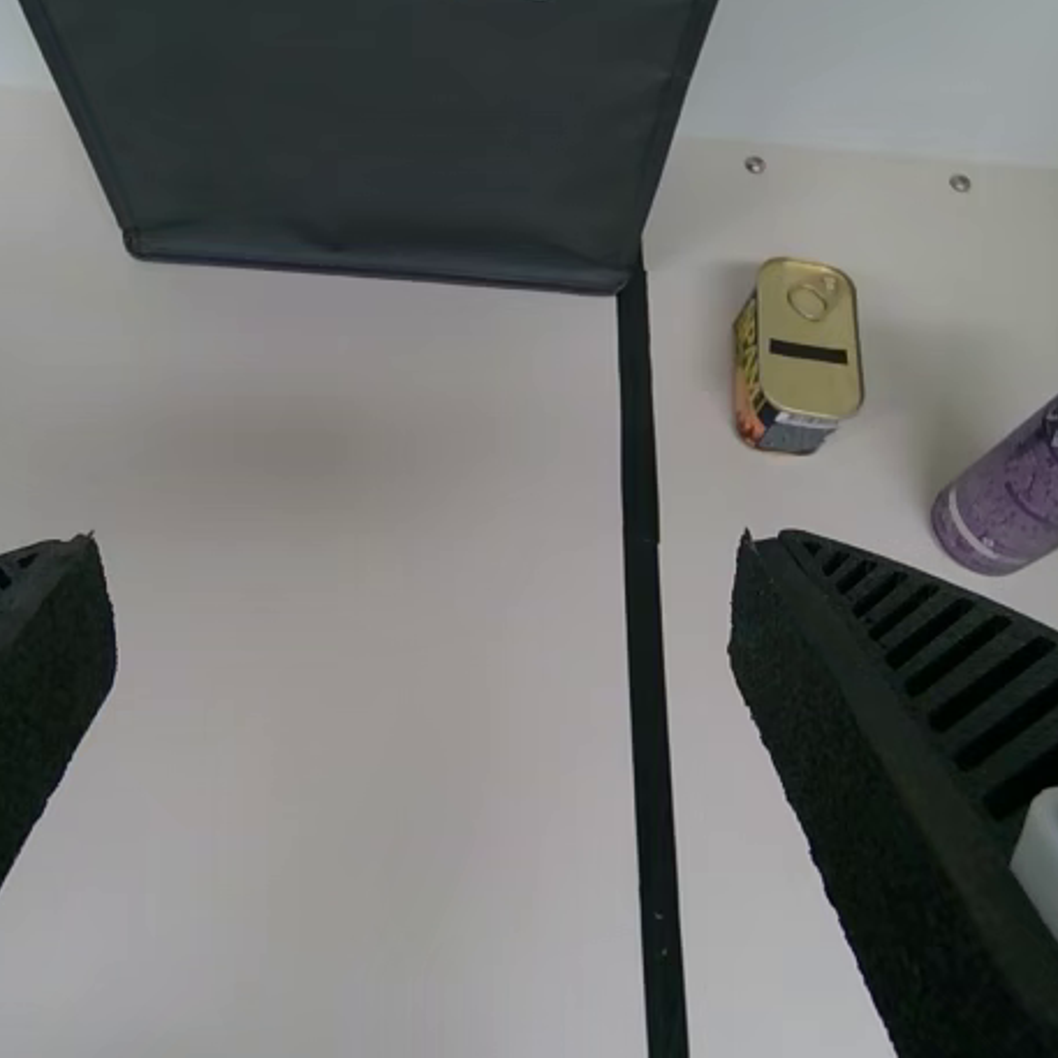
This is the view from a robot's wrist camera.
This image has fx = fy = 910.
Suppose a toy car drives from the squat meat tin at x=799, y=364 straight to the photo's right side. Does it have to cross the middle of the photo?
no
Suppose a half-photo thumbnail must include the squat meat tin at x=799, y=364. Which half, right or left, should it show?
right
